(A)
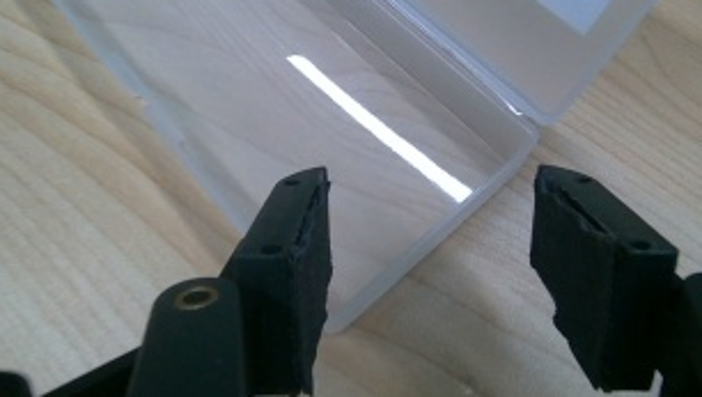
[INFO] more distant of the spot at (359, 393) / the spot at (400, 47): The spot at (400, 47).
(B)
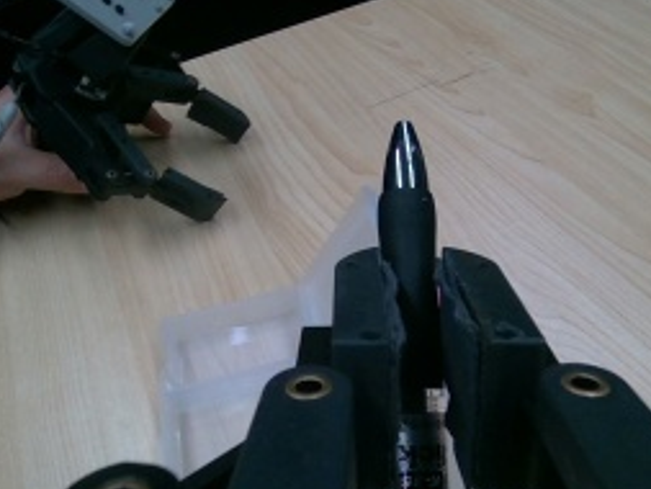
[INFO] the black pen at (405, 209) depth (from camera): 10 cm.
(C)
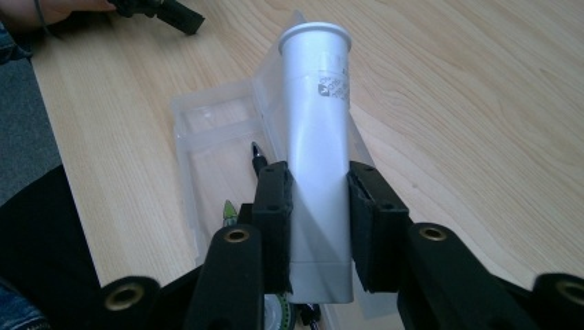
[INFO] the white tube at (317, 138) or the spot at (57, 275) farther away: The spot at (57, 275).
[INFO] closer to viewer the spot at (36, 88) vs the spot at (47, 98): The spot at (47, 98).
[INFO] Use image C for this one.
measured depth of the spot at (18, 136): 101 cm.
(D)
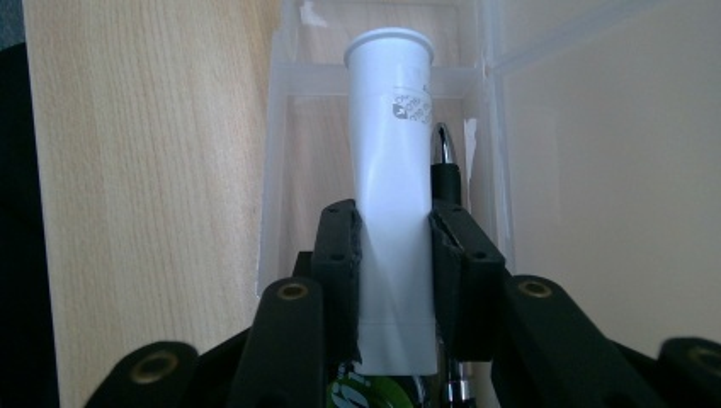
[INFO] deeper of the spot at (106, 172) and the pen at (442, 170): The spot at (106, 172).
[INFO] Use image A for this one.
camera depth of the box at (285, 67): 16 cm.
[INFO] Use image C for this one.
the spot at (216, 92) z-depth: 27 cm.
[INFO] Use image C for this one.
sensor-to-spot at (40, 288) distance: 27 cm.
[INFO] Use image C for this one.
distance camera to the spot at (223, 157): 25 cm.
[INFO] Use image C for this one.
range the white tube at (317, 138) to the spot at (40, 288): 32 cm.
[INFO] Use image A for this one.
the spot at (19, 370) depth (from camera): 13 cm.
